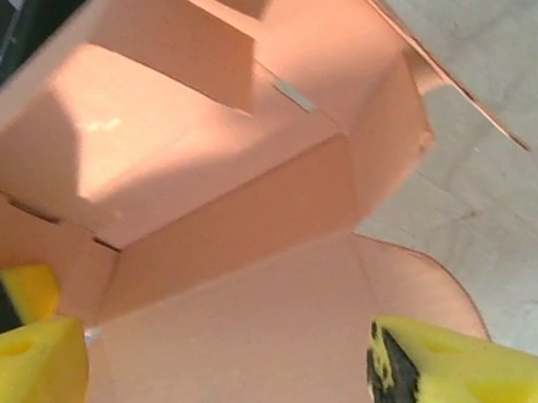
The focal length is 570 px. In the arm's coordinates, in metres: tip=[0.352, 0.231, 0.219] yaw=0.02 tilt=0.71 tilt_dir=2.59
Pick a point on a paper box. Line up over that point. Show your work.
Paper box: at (191, 149)
Spot straight below the gripper: (487, 174)
Error right in the picture ≈ -0.087 m
Error up in the picture ≈ 0.017 m
Picture right, in the arm's axes = (cos(yaw), sin(yaw)) = (cos(0.02), sin(0.02)) = (1.000, 0.020)
Picture up, in the arm's axes = (-sin(yaw), cos(yaw)) = (-0.020, 1.000)
Move = error right * picture right + error up * picture up = -0.087 * (1.000, 0.020) + 0.017 * (-0.020, 1.000) = (-0.087, 0.015) m
Goal = tip + move = (0.352, 0.231) + (-0.087, 0.015) = (0.265, 0.246) m
Length of the move = sqrt((-0.087)^2 + 0.015^2) = 0.088 m
Lined up to begin with (within 0.02 m)? 0.088 >= 0.02, so no
